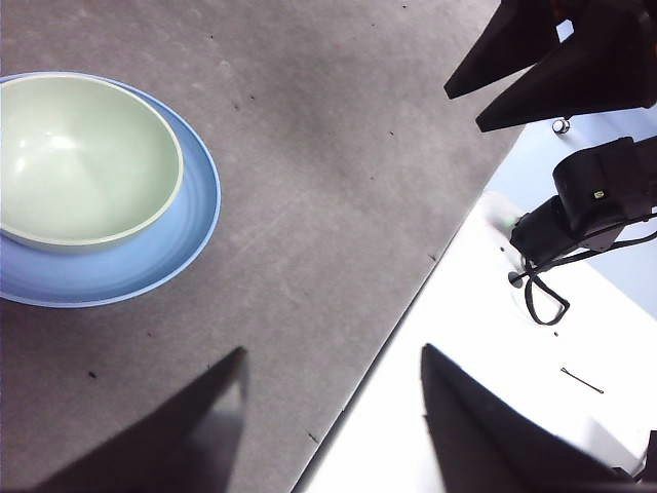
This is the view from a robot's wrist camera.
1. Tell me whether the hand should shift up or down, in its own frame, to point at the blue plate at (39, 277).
down
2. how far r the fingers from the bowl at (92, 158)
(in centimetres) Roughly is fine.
30
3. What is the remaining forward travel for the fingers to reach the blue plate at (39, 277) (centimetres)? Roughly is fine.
16
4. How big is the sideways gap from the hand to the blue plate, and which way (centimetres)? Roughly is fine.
left 19
